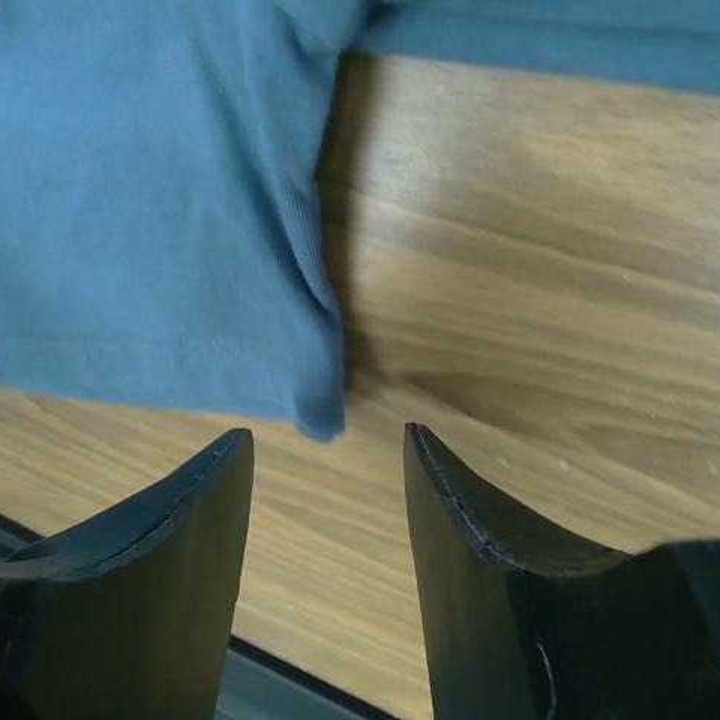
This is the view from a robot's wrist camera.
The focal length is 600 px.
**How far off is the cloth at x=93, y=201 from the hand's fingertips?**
~0.097 m

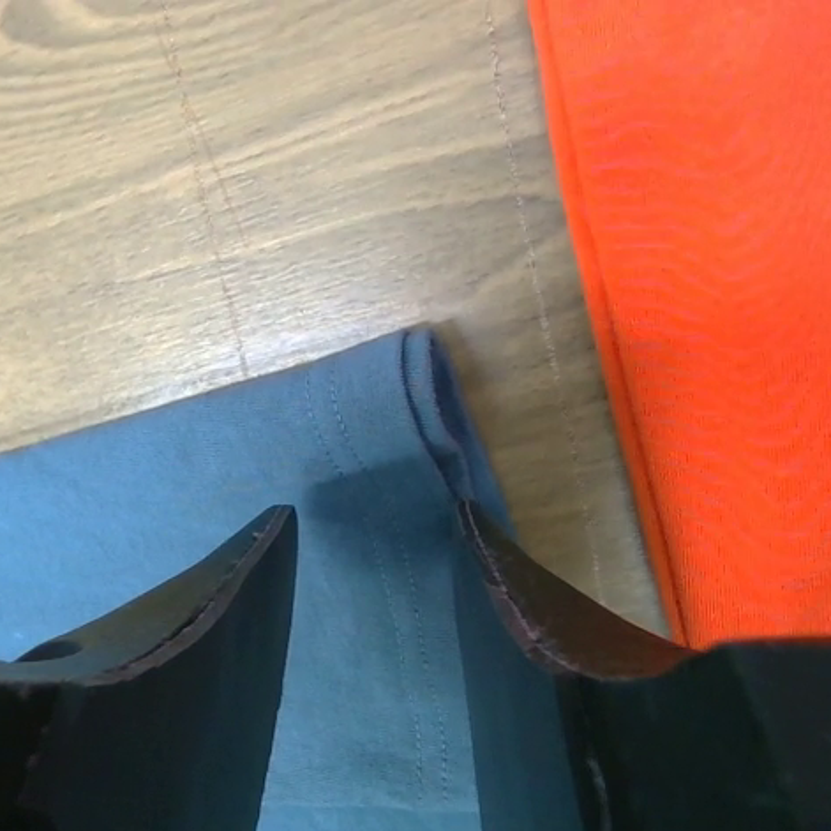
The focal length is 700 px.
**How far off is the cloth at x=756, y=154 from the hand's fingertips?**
~0.098 m

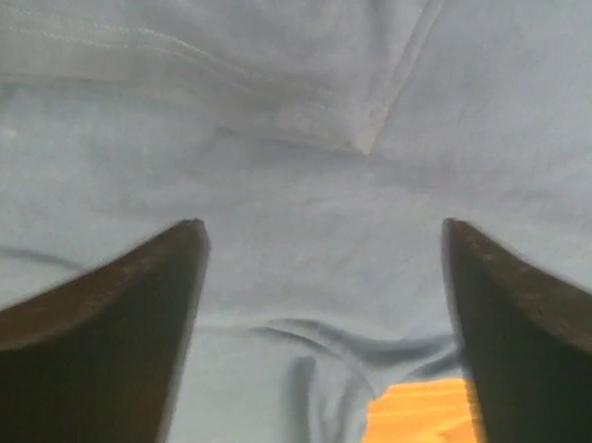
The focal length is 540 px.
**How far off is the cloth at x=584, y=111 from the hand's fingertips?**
~0.147 m

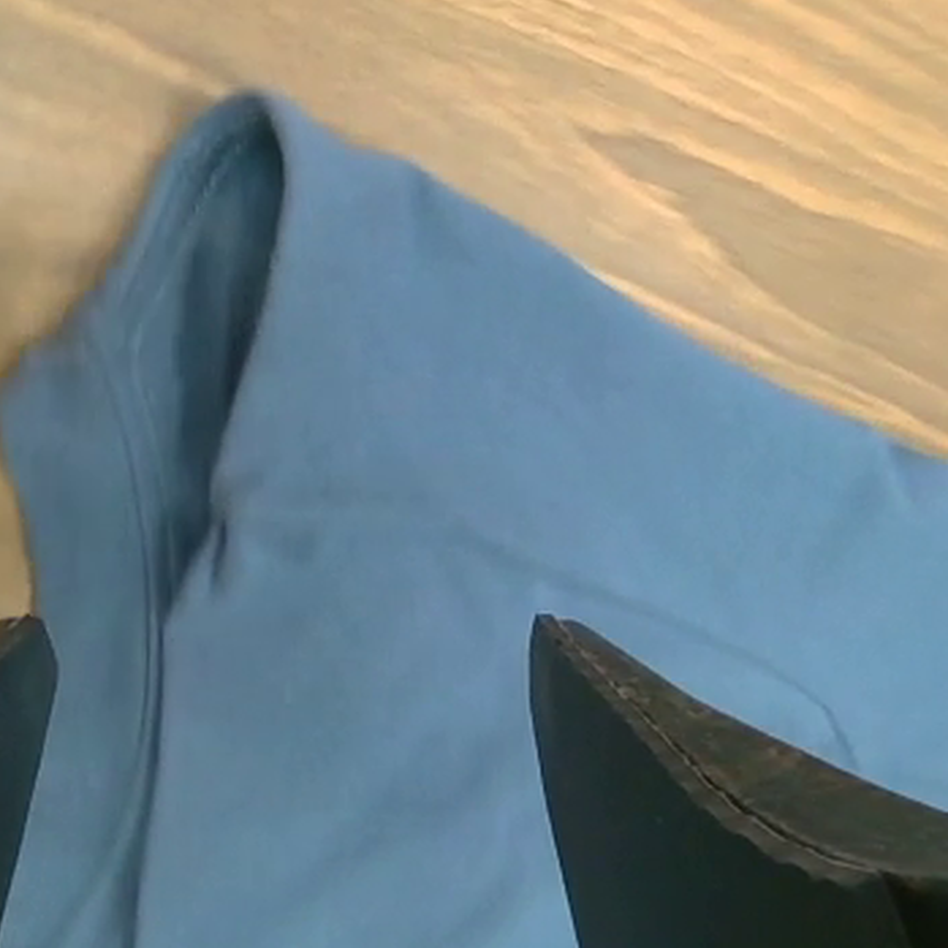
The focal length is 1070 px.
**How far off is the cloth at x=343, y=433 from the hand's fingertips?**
~0.101 m

